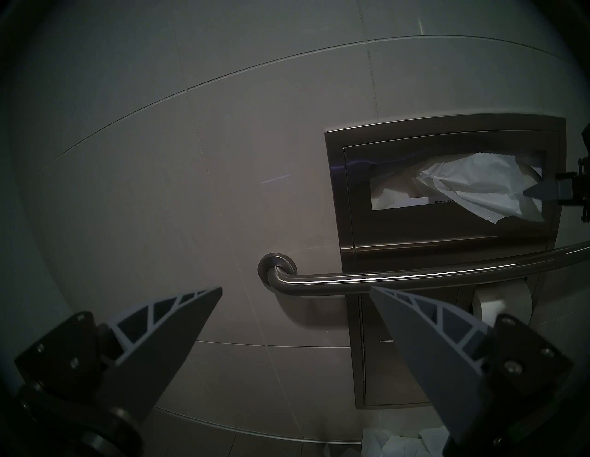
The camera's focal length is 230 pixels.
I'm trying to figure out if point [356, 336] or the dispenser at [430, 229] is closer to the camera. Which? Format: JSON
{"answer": "dispenser at [430, 229]"}
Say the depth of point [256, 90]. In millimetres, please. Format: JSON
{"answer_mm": 333}
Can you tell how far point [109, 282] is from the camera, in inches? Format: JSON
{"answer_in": 23.6}
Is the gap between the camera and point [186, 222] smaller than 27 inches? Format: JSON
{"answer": true}
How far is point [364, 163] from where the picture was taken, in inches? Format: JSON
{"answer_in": 13.6}
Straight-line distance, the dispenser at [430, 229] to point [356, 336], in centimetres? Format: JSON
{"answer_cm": 28.6}
